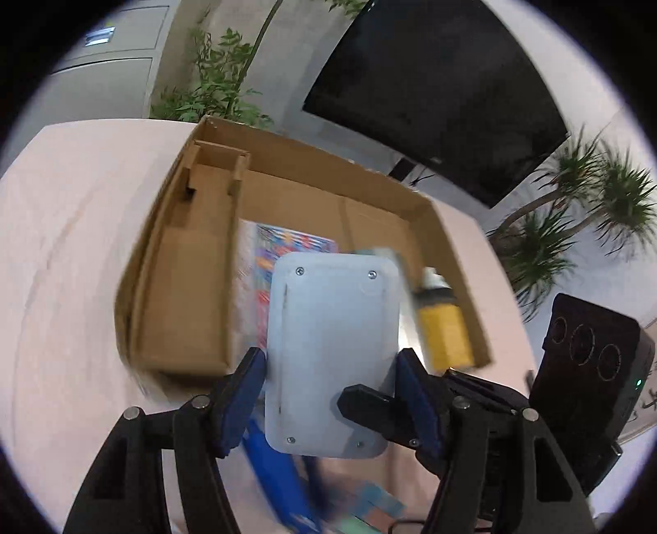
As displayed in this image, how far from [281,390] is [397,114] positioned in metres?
0.869

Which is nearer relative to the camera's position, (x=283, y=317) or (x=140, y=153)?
(x=283, y=317)

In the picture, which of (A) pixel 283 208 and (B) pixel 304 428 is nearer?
(B) pixel 304 428

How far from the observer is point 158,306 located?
0.546ft

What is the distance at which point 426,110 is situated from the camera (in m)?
0.660

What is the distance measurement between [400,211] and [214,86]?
724mm

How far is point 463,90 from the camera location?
0.576 m

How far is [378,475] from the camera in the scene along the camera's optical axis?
0.235 metres

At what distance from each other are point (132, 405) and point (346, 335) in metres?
0.211

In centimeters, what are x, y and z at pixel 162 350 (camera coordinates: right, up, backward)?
(-12.2, -4.9, -15.1)

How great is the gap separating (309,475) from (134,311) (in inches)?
8.55

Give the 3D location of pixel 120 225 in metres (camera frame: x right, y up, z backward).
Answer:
(-0.258, 0.071, -0.228)

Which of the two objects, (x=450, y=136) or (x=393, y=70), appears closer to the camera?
(x=393, y=70)

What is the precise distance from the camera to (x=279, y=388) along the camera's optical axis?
11.1 centimetres

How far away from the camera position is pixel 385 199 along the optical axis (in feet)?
1.554

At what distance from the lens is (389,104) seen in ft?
2.119

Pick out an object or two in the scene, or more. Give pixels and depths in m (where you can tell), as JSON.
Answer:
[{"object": "dark screen", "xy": [443, 103], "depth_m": 0.630}, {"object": "pale pink cloth", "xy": [62, 266]}, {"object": "open cardboard box", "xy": [184, 287], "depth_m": 0.186}, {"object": "flat white plastic case", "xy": [332, 349], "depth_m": 0.113}]

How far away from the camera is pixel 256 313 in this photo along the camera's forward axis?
21.4 centimetres
